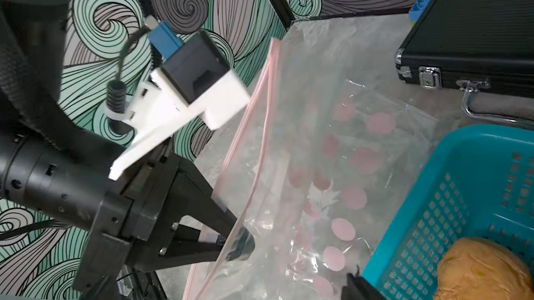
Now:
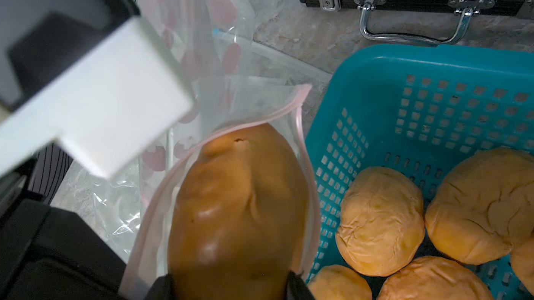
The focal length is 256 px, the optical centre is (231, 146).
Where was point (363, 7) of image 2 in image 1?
[465, 89]
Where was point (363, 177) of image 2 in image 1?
[462, 244]
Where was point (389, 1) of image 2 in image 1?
[493, 87]
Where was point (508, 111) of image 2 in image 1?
out of view
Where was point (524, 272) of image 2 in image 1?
out of view
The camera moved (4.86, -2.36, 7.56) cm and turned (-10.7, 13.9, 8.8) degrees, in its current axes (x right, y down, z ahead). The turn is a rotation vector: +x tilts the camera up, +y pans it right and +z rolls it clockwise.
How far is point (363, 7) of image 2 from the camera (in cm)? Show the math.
Same point in image 1: (465, 89)
Lens distortion: small, but non-square pixels can throw off triangulation
Depth ≈ 32.0 cm
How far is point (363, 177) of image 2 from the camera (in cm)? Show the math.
Same point in image 1: (462, 244)
Lens distortion: small, but non-square pixels can throw off triangulation
Depth ≈ 24.4 cm
